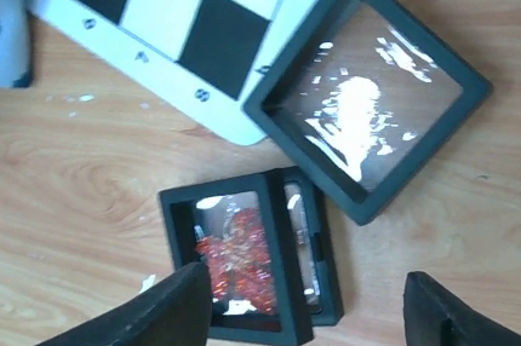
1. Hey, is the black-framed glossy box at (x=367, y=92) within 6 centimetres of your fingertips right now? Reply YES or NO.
NO.
